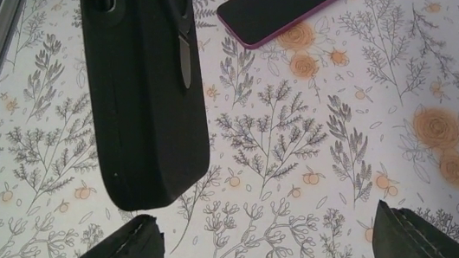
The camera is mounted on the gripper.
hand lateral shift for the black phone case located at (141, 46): 3 centimeters left
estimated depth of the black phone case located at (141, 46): 8 centimeters
